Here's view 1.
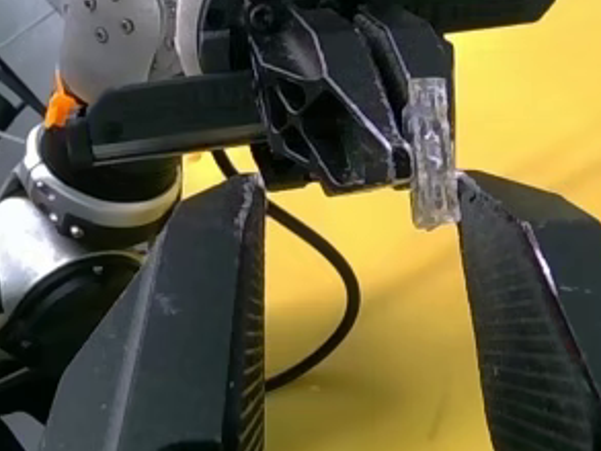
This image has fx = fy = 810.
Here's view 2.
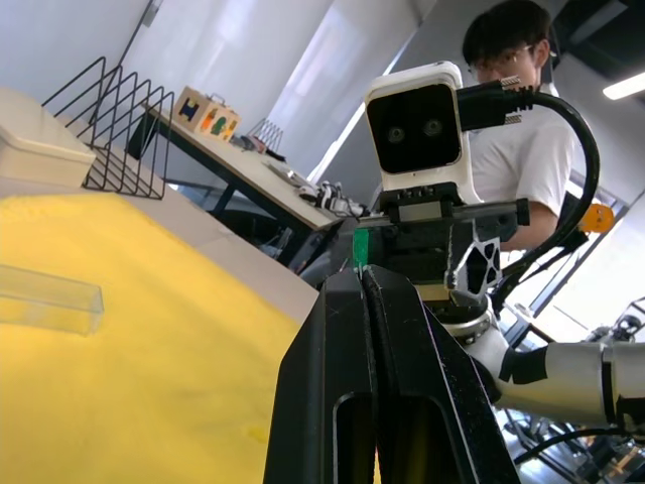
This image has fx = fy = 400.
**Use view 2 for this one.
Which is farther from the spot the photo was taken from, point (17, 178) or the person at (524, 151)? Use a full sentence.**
Comparing the person at (524, 151) and point (17, 178), the more distant object is the person at (524, 151).

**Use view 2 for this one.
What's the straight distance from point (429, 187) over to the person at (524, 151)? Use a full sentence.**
Point (429, 187) and the person at (524, 151) sit about 86.8 centimeters from each other.

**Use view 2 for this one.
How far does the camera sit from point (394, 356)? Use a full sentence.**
The depth of point (394, 356) is 6.4 centimeters.

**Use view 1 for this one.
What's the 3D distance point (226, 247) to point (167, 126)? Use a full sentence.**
The straight-line distance between point (226, 247) and point (167, 126) is 9.7 centimeters.

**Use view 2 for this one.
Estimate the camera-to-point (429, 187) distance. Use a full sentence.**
The range from the camera to point (429, 187) is 19.4 centimeters.

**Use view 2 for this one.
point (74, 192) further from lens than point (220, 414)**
yep

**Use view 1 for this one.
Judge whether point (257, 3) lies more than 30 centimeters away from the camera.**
nope

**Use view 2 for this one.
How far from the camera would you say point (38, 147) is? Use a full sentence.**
The depth of point (38, 147) is 45.3 centimeters.

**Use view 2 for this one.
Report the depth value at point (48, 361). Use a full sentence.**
In camera coordinates, point (48, 361) has a depth of 26.3 centimeters.

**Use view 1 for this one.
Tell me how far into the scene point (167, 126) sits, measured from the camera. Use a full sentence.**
The camera is separated from point (167, 126) by 16.8 centimeters.

